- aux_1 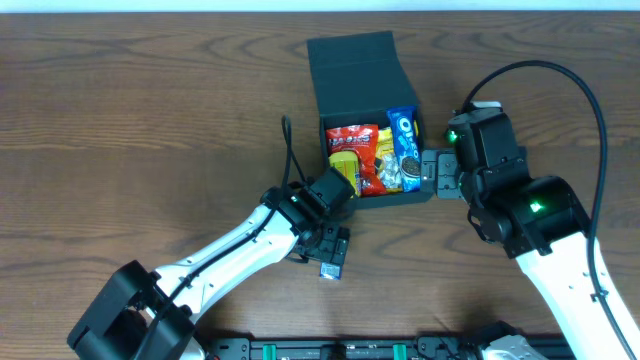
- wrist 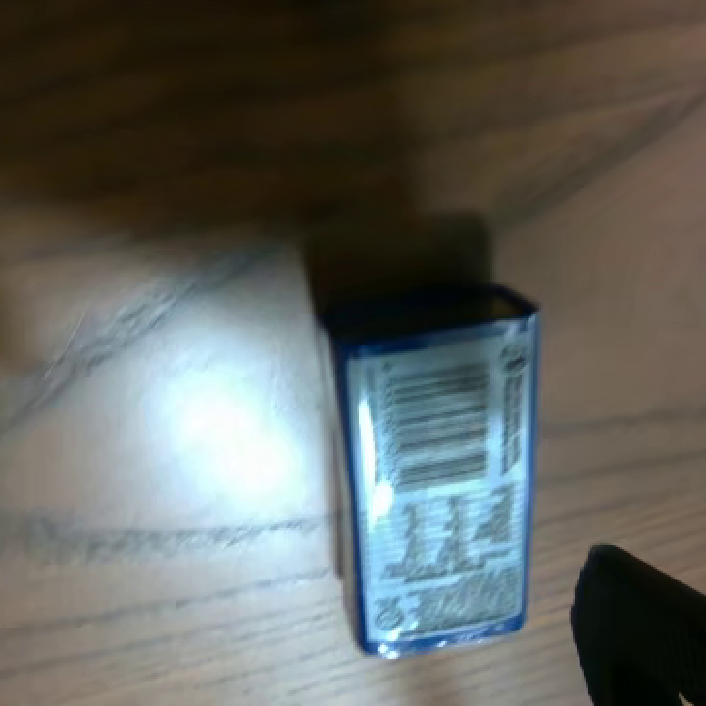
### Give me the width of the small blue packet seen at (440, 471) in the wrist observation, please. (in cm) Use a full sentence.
The true width of the small blue packet seen at (440, 471) in the wrist observation is 3.6 cm.

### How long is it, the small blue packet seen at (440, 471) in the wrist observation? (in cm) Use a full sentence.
In real life, the small blue packet seen at (440, 471) in the wrist observation is about 7.8 cm long.

